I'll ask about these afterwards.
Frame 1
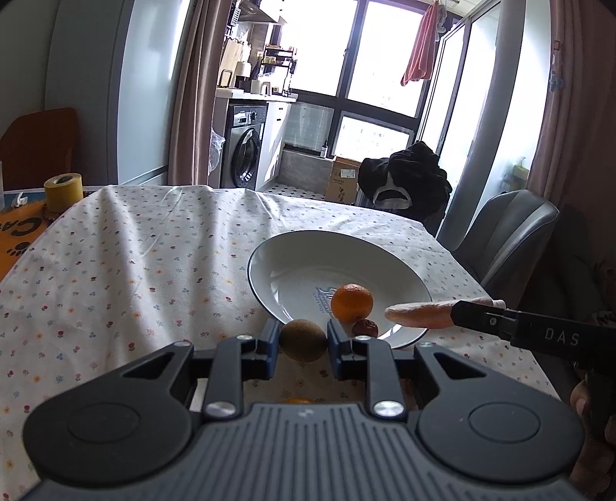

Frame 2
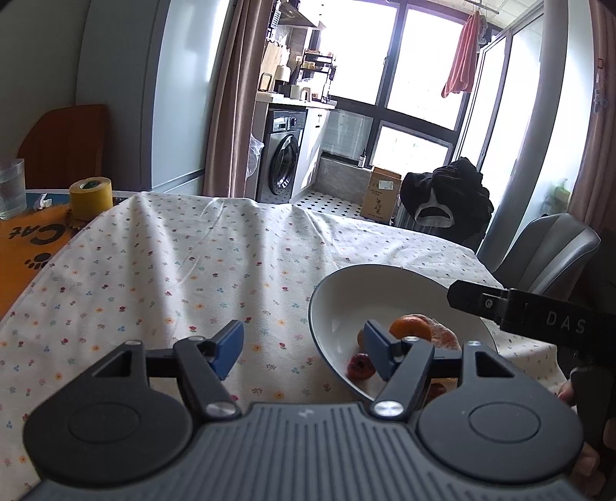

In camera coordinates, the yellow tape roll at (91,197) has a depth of 35.8 centimetres.
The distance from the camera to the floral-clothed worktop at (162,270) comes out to 29.0 centimetres.
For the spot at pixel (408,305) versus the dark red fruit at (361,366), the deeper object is the spot at pixel (408,305).
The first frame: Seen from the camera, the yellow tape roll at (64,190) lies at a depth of 35.8 centimetres.
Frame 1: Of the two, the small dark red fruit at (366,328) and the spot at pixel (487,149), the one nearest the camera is the small dark red fruit at (366,328).
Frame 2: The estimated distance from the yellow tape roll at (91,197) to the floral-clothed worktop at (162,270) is 22.5 centimetres.
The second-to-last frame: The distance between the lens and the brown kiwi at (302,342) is 13.0 centimetres.
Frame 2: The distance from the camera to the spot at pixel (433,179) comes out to 116.9 centimetres.
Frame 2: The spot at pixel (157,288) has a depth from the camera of 26.5 centimetres.
